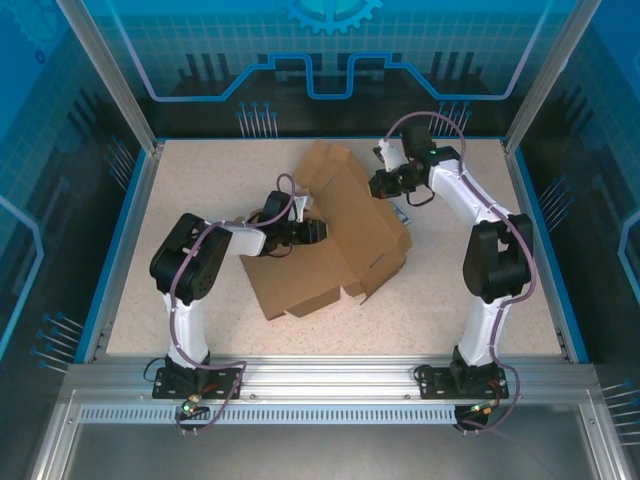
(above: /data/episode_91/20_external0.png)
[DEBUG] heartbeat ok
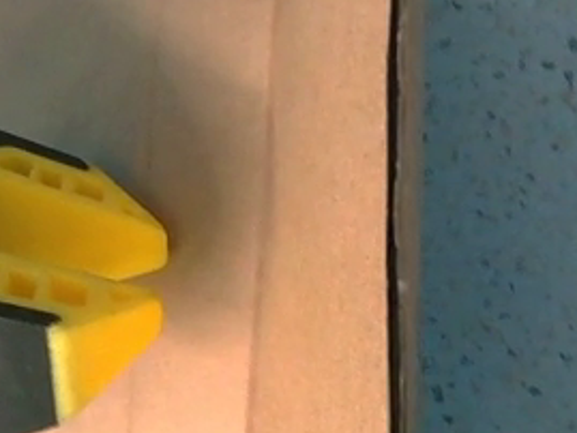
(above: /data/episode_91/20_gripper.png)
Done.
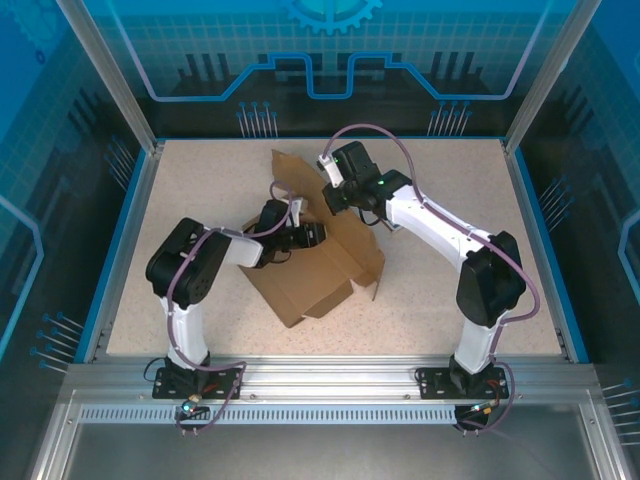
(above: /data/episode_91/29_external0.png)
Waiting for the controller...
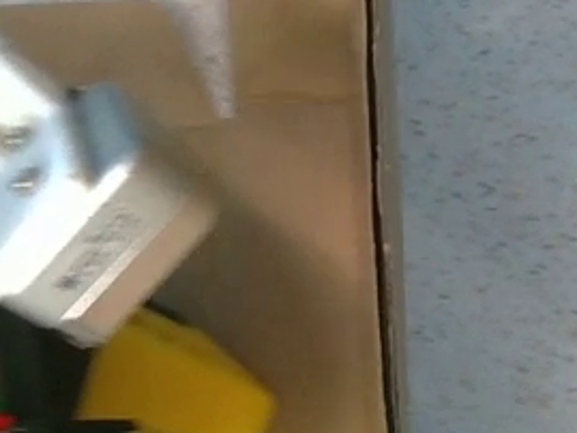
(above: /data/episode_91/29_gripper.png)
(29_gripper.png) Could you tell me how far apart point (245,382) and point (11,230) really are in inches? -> 4.7 inches
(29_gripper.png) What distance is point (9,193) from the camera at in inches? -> 6.6 inches
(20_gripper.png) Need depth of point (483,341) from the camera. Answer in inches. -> 9.1 inches
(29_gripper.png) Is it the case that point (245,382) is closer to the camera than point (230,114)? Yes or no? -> yes
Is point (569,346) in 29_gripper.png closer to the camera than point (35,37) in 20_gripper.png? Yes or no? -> yes
